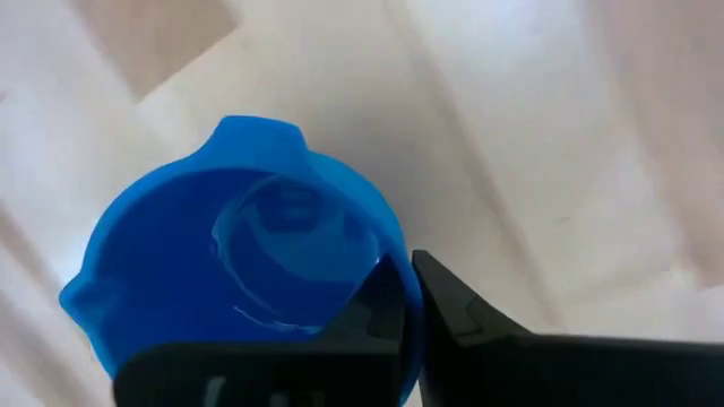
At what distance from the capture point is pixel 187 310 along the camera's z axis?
11.1cm

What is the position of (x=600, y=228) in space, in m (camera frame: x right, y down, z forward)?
(0.076, 0.007, 0.118)

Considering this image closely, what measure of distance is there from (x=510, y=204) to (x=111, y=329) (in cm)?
12.0

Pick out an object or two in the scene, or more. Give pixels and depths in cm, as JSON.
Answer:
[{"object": "round blue plastic measuring cup", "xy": [227, 260], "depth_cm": 12.5}]

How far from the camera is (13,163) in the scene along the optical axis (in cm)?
14.3

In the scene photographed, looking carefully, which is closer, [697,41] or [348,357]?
[348,357]

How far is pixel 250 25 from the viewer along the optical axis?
116mm

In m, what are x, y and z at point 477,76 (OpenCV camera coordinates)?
(0.034, -0.039, 0.111)

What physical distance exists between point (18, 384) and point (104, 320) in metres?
0.150

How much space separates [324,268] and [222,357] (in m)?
0.096

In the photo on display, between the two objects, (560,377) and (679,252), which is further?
(679,252)

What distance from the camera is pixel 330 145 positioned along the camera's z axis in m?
0.123

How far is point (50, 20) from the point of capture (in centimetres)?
12.5

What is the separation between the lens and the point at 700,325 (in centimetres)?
12.3

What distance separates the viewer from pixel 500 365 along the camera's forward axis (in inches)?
1.84

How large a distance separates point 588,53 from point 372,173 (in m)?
0.073

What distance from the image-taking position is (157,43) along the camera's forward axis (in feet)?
0.399
